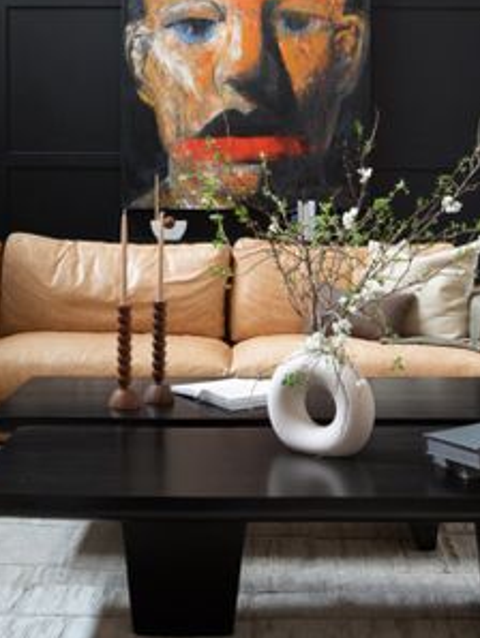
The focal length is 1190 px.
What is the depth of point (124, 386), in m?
3.365
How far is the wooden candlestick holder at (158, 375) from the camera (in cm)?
346.5
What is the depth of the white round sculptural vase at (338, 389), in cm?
275.4
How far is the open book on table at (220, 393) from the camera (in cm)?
345.9
